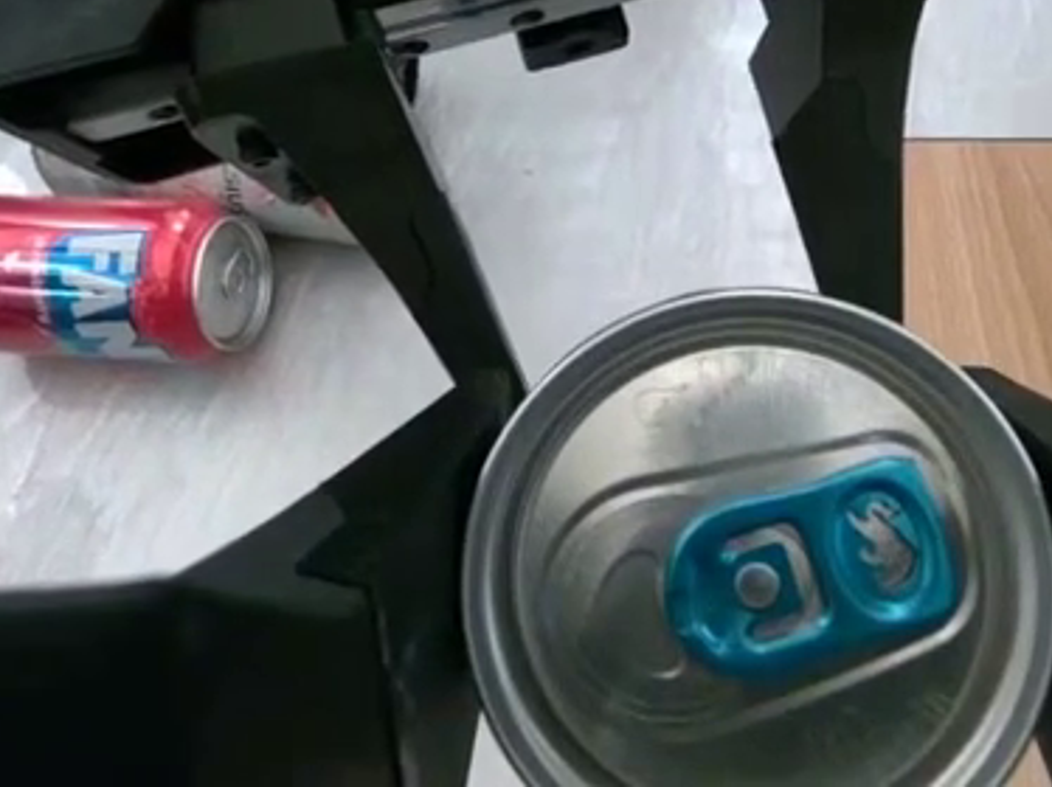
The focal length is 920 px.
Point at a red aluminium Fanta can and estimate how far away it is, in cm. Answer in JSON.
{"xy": [49, 276], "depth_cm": 34.4}
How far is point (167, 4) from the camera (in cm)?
13.0
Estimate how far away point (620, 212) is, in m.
0.416
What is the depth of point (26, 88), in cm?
12.6
